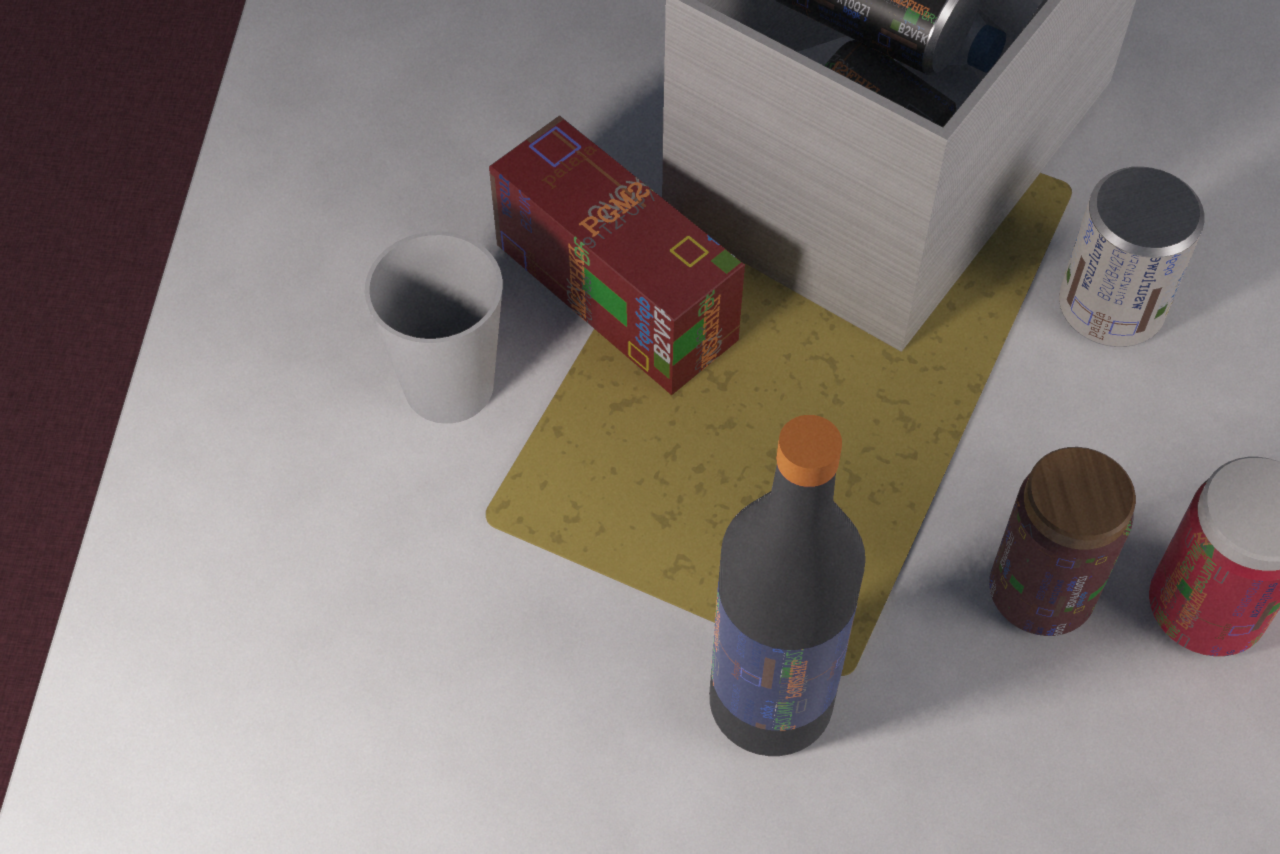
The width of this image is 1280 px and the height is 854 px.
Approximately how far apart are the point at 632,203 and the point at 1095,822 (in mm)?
485

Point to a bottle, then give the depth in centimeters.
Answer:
(786,600), 96.4 centimeters

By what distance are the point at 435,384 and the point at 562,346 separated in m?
0.119

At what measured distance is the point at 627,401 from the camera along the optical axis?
126.2cm

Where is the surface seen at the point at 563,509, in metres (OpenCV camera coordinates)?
(-0.049, 0.053, 1.218)

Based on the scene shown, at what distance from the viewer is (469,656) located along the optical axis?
3.825ft

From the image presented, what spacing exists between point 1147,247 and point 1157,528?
0.181 m

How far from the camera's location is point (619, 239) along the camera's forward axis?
4.012 feet

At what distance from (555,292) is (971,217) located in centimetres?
28.7

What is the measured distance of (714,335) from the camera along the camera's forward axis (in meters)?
1.251

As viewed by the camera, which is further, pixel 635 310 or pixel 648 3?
pixel 648 3

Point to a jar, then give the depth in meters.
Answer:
[1062, 540], 1.073 meters

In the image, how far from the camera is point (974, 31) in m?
1.285

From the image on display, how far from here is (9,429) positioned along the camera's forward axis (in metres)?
2.062

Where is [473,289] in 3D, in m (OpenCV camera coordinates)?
(-0.108, -0.089, 1.225)

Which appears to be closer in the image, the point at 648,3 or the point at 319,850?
the point at 319,850

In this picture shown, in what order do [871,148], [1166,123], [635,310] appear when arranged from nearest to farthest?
[871,148]
[635,310]
[1166,123]

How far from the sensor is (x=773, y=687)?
41.11 inches

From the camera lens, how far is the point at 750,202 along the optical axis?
4.147ft
